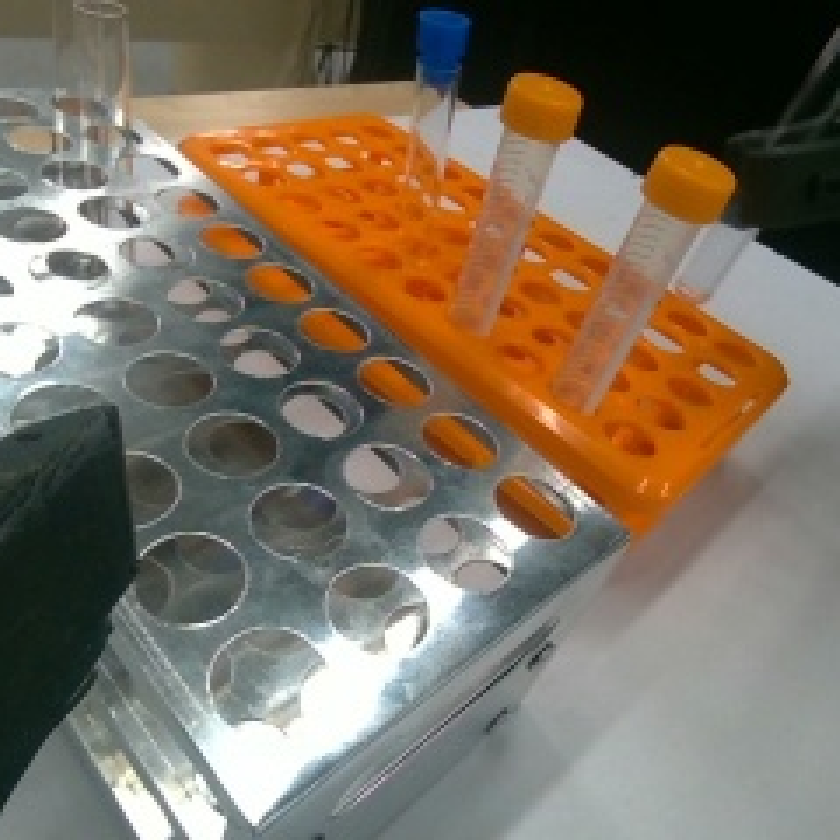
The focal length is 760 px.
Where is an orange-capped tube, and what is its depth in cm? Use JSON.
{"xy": [540, 99], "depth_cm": 20.2}
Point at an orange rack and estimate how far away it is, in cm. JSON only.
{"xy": [309, 169], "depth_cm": 33.1}
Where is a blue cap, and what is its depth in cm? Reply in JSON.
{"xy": [439, 64], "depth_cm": 24.5}
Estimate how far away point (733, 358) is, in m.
0.294
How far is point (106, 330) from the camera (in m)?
0.172
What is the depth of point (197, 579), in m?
0.129
